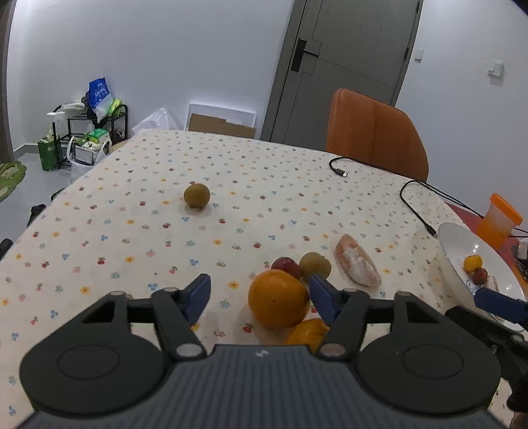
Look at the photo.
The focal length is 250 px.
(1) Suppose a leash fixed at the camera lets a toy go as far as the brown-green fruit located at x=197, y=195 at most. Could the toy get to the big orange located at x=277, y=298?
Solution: yes
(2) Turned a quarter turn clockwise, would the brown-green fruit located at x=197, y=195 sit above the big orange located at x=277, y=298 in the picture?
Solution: yes
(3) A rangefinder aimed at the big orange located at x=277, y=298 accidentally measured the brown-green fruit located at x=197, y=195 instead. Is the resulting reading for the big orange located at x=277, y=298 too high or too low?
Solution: too high
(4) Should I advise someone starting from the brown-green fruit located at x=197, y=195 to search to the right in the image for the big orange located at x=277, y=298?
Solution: yes
